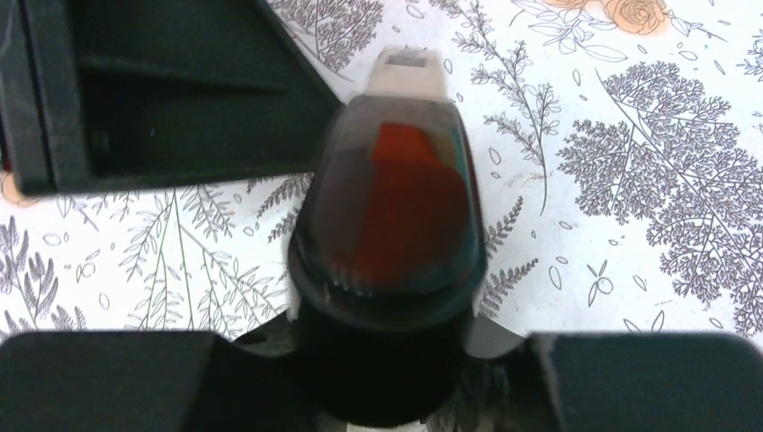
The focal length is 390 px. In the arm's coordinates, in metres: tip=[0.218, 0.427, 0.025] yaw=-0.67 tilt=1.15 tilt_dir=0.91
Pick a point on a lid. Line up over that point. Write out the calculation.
Lid: pixel (175, 90)
Going straight down, the gripper lands at: (385, 274)
Offset right in the image ~ -0.044 m
Offset up in the image ~ 0.029 m
Image right, in the arm's axes = (cos(yaw), sin(yaw)) = (cos(-0.67), sin(-0.67)) = (0.784, -0.621)
Image up, in the arm's axes = (-sin(yaw), cos(yaw)) = (0.621, 0.784)
Move = offset right * image right + offset up * image up = -0.044 * (0.784, -0.621) + 0.029 * (0.621, 0.784) = (-0.016, 0.050) m
Target = tip + move = (0.218, 0.427) + (-0.016, 0.050) = (0.202, 0.477) m
Length of the move = sqrt((-0.016)**2 + 0.050**2) = 0.052 m
Lined up to begin with (within 0.02 m)? 0.052 >= 0.02, so no
